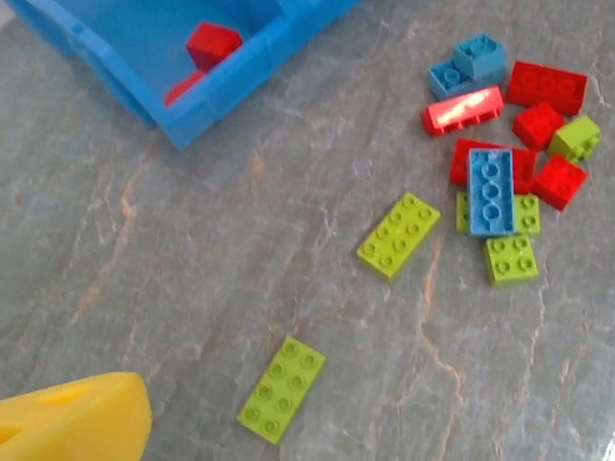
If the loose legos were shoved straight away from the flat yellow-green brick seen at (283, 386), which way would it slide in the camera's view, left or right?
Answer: right
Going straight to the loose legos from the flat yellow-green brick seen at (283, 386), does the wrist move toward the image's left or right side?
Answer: right
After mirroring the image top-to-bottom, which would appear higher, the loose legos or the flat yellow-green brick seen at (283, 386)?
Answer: the flat yellow-green brick
